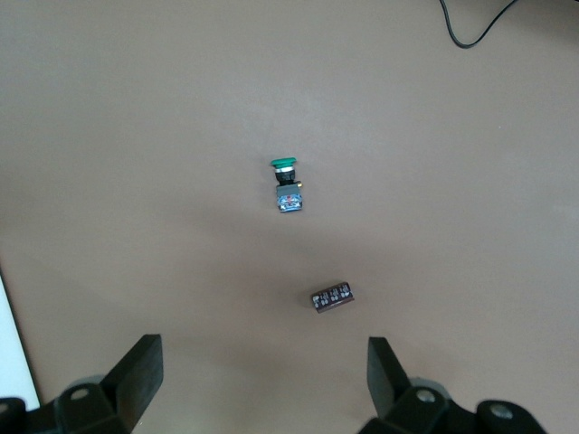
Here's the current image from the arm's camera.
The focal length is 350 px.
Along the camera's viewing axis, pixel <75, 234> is 555 millimeters out.
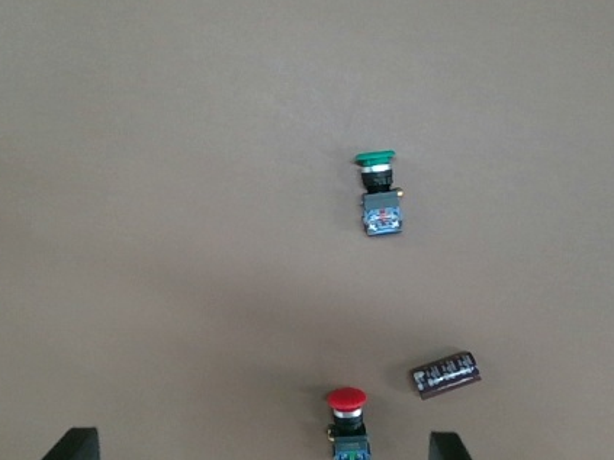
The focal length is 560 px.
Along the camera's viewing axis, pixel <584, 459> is 563 millimeters out.
